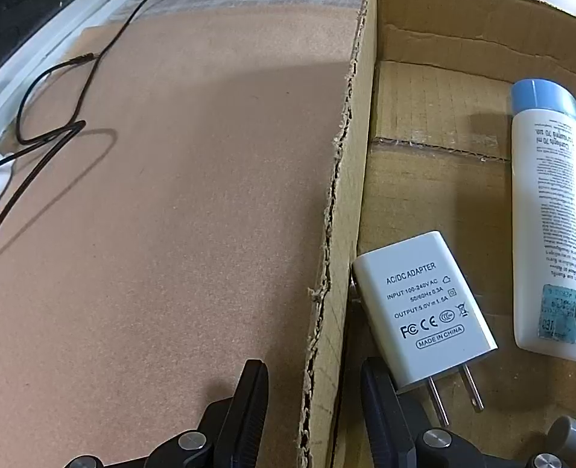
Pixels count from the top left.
<question>Seen from the camera, which is farther off, the spot at column 348, row 12 or the spot at column 549, row 324? Format: JSON</question>
<answer>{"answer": "spot at column 348, row 12"}</answer>
<question>Estimate the camera's range to the spot at column 394, row 277. I need it in m. Format: JSON</question>
<answer>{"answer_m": 0.114}</answer>
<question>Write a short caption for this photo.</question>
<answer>Gripper straddling a cardboard box's edge beside a power adapter</answer>
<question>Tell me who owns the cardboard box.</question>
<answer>Can't tell from the photo</answer>
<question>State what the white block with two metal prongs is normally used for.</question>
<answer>Charging or powering electronic devices</answer>
<question>Tell me which of the point located at column 575, row 440 and the blue cap located at column 547, row 96 is more distant from the lens. Format: JSON</question>
<answer>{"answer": "blue cap"}</answer>
